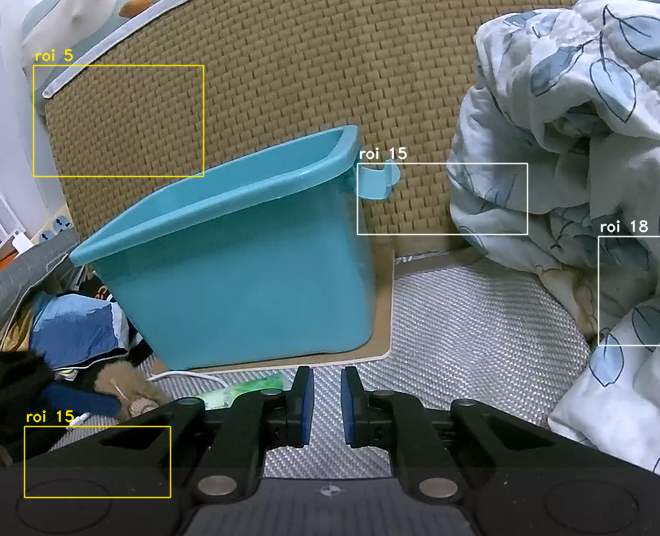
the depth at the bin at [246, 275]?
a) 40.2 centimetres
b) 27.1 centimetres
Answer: b
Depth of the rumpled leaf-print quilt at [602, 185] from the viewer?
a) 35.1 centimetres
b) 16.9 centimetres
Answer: b
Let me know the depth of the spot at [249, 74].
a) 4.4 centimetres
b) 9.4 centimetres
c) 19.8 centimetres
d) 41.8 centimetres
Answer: d
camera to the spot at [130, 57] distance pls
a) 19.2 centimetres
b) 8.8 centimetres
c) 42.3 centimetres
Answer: c
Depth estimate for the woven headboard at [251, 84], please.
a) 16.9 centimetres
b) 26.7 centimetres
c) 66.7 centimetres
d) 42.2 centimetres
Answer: d
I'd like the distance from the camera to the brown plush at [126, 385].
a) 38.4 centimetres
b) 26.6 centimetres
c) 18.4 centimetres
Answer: b
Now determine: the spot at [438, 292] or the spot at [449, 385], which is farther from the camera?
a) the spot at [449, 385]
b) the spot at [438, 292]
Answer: b
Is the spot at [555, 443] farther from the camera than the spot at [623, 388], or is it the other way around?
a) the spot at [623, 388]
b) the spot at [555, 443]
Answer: a
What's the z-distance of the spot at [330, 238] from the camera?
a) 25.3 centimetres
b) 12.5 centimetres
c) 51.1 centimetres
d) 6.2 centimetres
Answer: a
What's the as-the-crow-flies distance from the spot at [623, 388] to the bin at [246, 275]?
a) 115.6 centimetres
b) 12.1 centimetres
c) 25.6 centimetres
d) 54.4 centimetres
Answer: c
